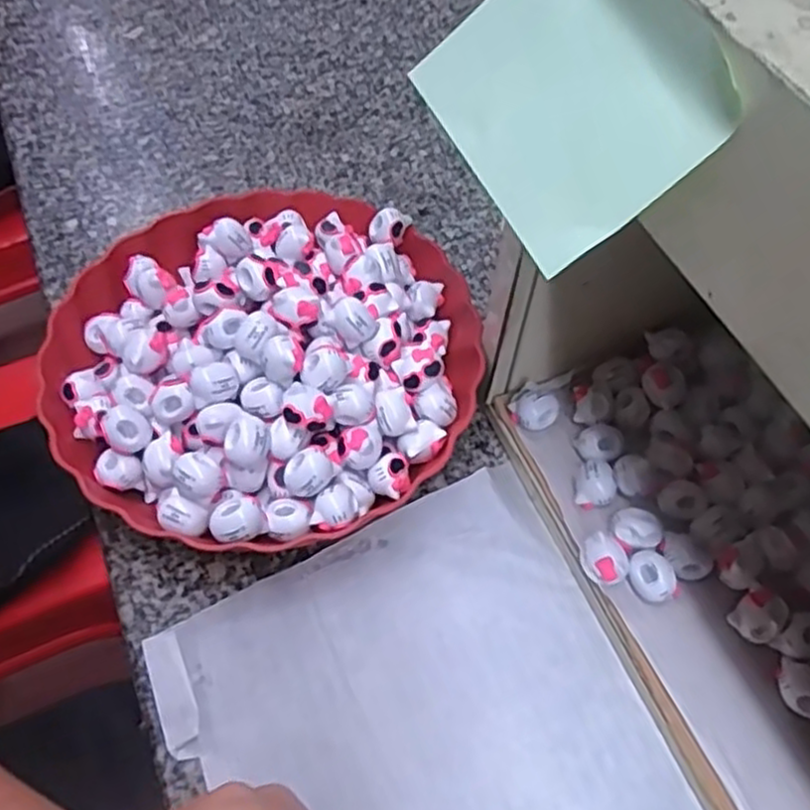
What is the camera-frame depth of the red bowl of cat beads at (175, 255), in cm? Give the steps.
Edge pixels: (39, 371), (484, 371)
Real size across the view ~ 25.7 cm
Size in pixels = 484 - 39 = 445 px
Focal length ~ 740 px
Distance from the camera = focal length * real size / size in pixels = 740 * 25.7 / 445 = 42.7 cm
